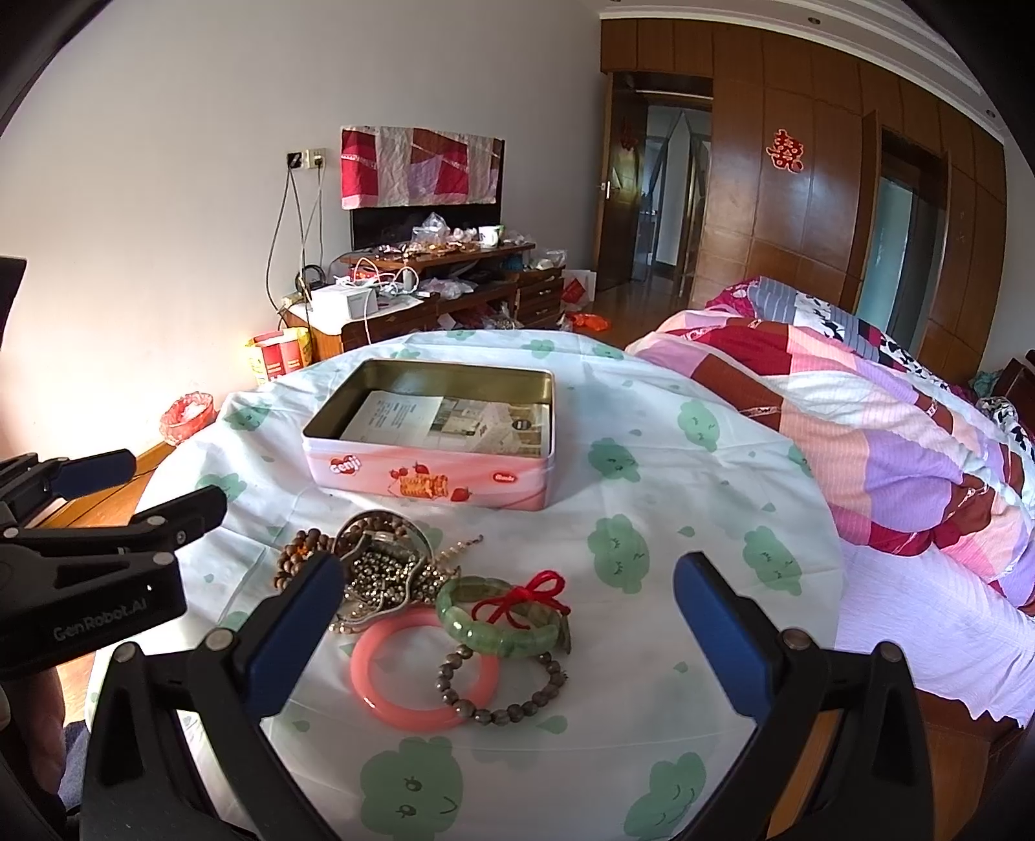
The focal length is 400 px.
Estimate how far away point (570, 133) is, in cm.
214.6
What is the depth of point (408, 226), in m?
1.516
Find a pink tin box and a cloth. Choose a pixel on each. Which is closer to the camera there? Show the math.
Pink tin box: pixel (483, 480), depth ~ 27.8 cm
Cloth: pixel (389, 167), depth ~ 126.3 cm
Comparison: 27.8 < 126.3
Closer to the camera: pink tin box
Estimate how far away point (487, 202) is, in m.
1.764
